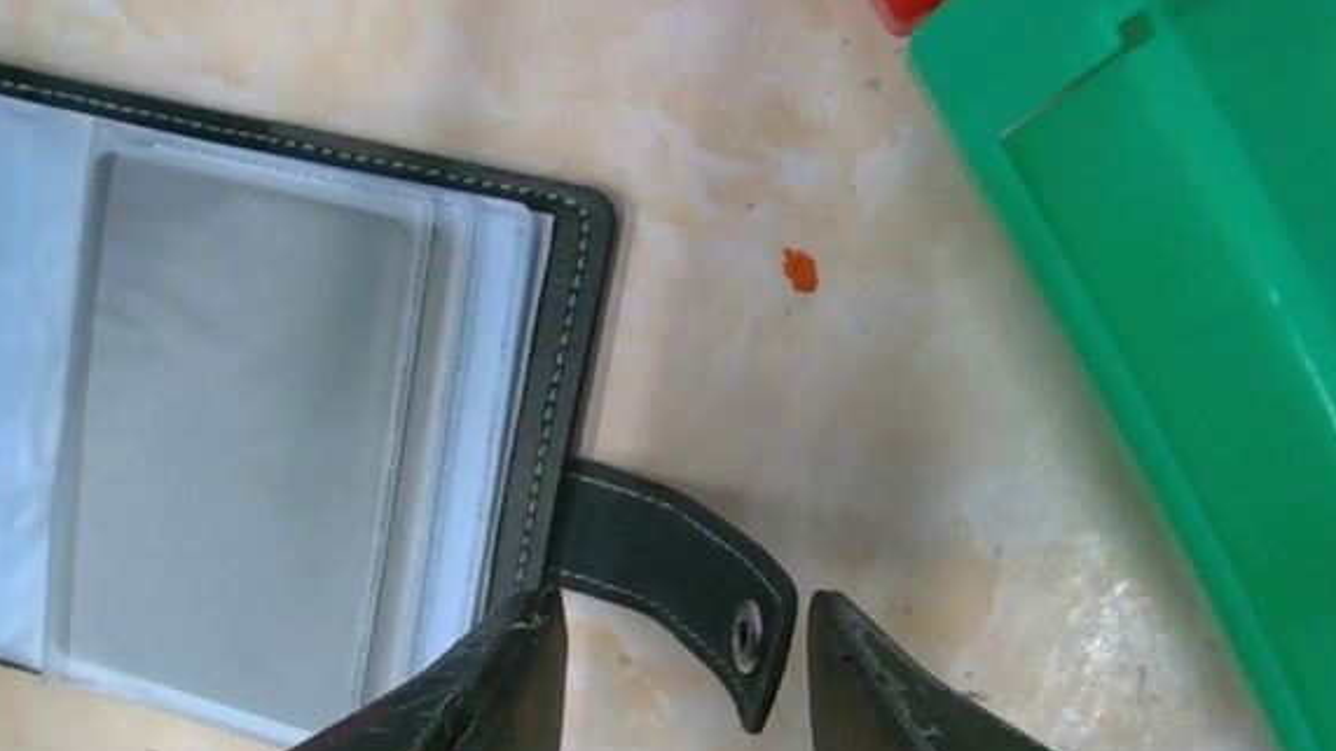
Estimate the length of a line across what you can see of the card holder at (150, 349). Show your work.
Physical size ≈ 10.0 cm
Edge pixels: (176, 709), (298, 130)
Size in pixels = √((298 - 176)² + (709 - 130)²) = 592 px
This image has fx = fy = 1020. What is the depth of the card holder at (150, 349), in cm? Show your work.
Depth = focal length · physical size / size in pixels = 1020 · 10.0 / 592 = 17.2 cm
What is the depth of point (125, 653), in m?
0.172
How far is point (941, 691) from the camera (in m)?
0.103
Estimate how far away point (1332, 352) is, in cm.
10.0
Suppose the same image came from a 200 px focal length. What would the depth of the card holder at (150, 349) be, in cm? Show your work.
Depth = focal length · physical size / size in pixels = 200 · 10.0 / 592 = 3.4 cm
